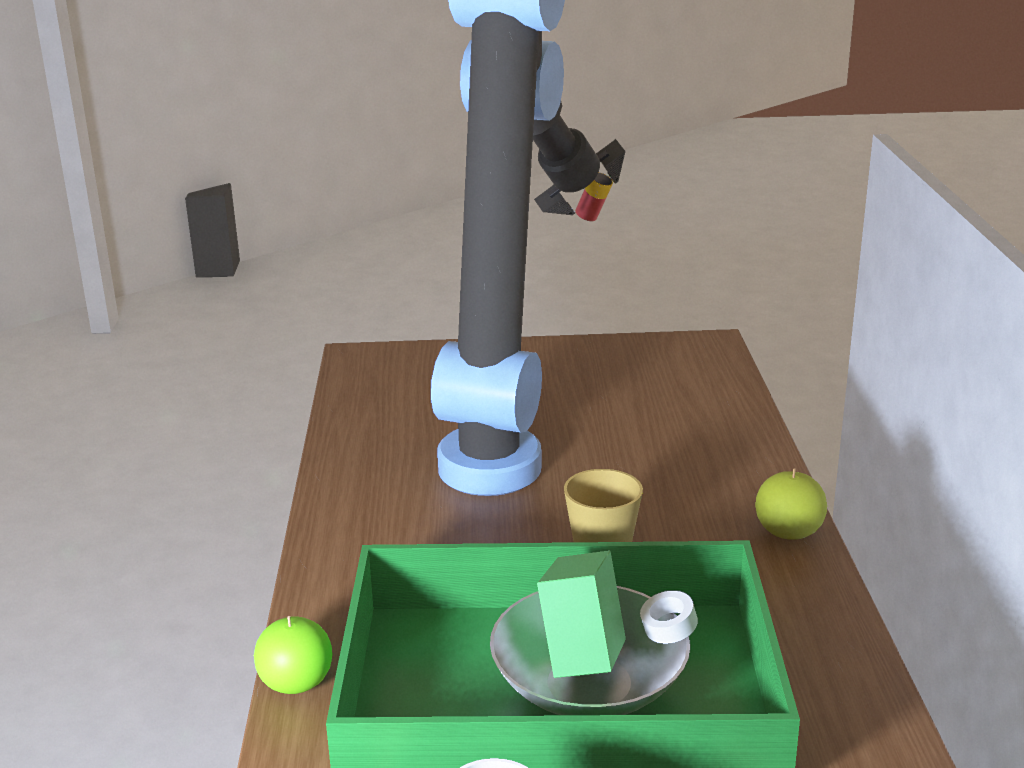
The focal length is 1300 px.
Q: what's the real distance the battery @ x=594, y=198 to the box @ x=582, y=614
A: 0.80 m
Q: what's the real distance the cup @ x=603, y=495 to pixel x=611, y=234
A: 2.85 m
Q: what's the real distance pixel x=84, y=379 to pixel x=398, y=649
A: 2.27 m
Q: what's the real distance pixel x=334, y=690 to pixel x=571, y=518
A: 0.36 m
